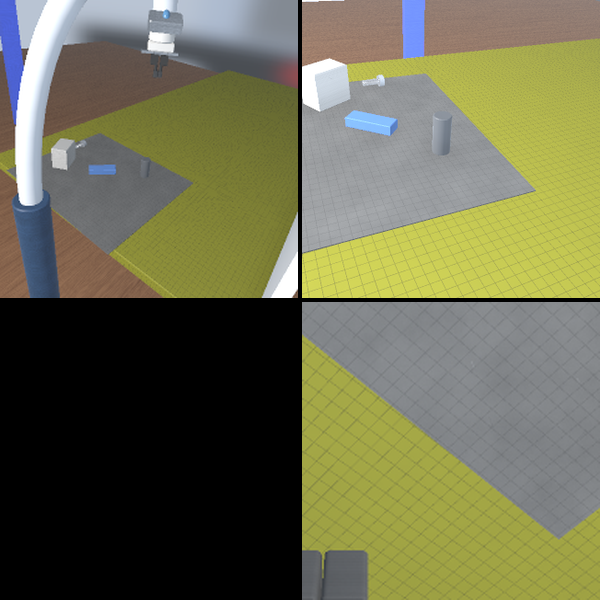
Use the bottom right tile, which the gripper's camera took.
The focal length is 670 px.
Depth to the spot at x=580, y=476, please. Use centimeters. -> Roughly 55.2 centimeters from the viewpoint.
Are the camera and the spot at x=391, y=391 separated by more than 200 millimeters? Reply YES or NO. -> YES
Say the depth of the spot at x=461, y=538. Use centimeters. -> That's 57.7 centimeters.
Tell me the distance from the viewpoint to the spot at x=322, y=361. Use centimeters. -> Its depth is about 47.7 centimeters.
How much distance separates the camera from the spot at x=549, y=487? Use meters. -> Around 0.555 meters.
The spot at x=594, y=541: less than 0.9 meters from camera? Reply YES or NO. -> YES
